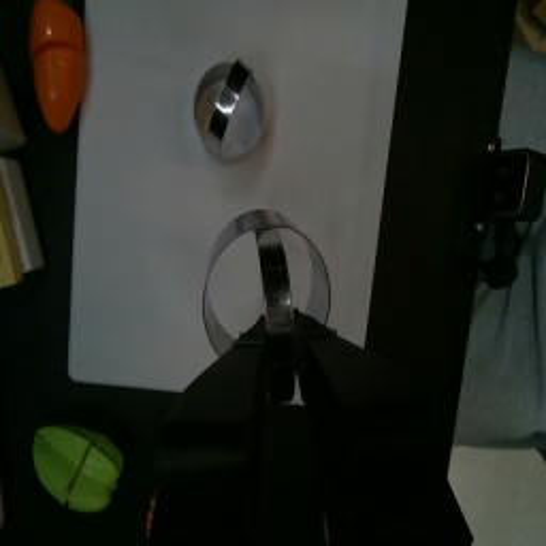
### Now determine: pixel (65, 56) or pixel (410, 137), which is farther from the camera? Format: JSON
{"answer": "pixel (410, 137)"}

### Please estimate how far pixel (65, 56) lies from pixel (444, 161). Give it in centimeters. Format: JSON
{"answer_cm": 32.9}

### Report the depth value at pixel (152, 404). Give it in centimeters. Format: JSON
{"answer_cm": 31.3}

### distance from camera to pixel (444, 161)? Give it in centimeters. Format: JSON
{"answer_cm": 31.5}

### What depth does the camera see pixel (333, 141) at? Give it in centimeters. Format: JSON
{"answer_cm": 30.1}

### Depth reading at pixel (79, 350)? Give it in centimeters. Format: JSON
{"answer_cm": 29.8}

